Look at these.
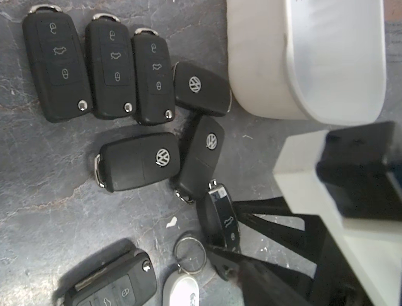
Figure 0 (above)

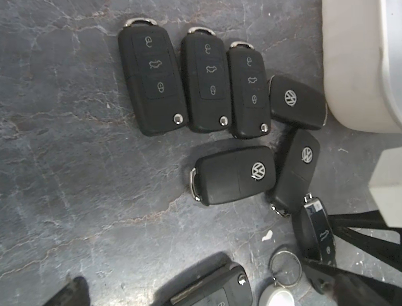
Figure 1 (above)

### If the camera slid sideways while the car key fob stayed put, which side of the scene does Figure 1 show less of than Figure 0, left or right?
right

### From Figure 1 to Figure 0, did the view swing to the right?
yes

